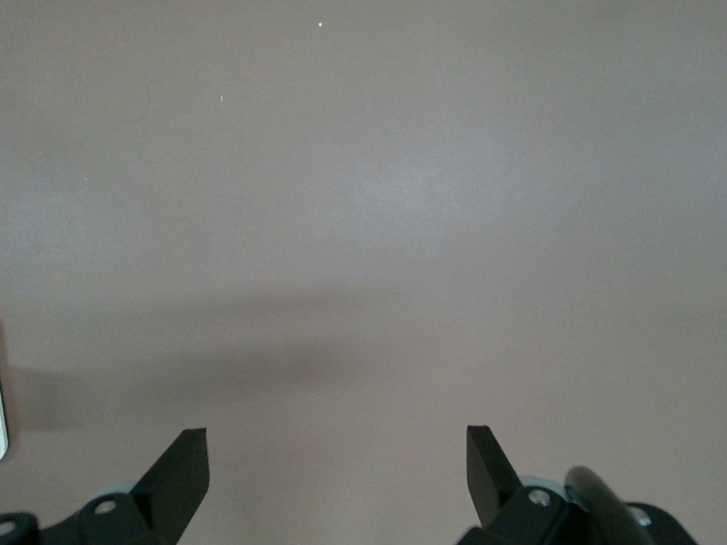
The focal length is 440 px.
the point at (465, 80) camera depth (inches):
22
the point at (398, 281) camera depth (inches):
23
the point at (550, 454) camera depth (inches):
24
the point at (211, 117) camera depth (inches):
22
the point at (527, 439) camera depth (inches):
24
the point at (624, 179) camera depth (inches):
23
